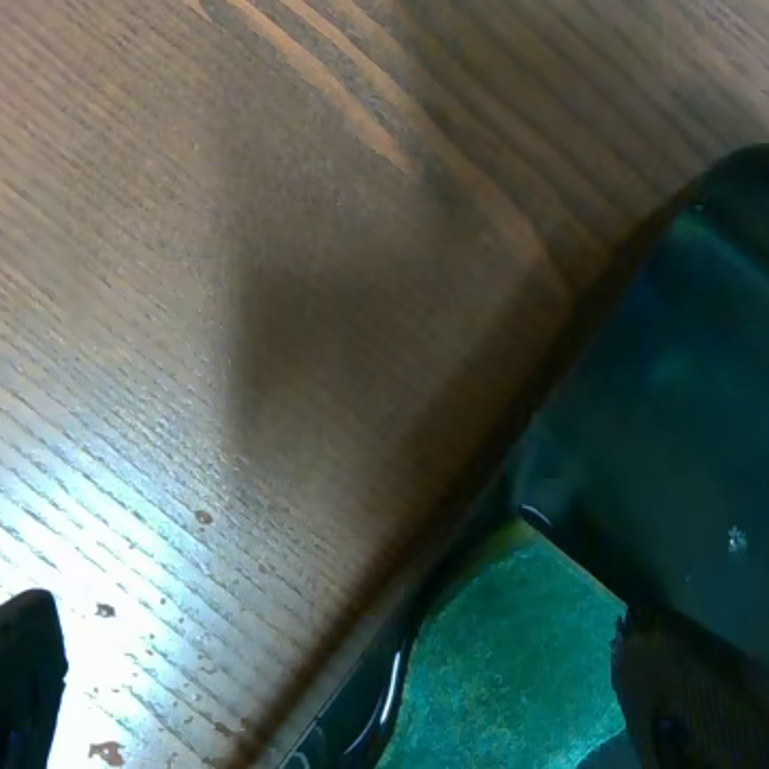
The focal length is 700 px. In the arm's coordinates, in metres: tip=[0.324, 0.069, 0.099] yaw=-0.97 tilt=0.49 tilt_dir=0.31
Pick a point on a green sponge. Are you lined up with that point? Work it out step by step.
Green sponge: at (509, 701)
Going straight down, the gripper lands at: (280, 504)
Offset right in the picture ≈ 0.059 m
Offset up in the picture ≈ -0.049 m
Picture right, in the arm's axes = (cos(yaw), sin(yaw)) = (cos(-0.97), sin(-0.97)) = (0.565, -0.825)
Picture up, in the arm's axes = (-sin(yaw), cos(yaw)) = (0.825, 0.565)
Move = offset right × picture right + offset up × picture up = 0.059 × (0.565, -0.825) + (-0.049) × (0.825, 0.565) = (-0.007, -0.076) m
Goal = tip + move = (0.324, 0.069) + (-0.007, -0.076) = (0.317, -0.007) m
Length of the move = √((-0.007)² + (-0.076)²) = 0.076 m
Lined up (within 0.02 m)? 0.076 ≥ 0.02, so no
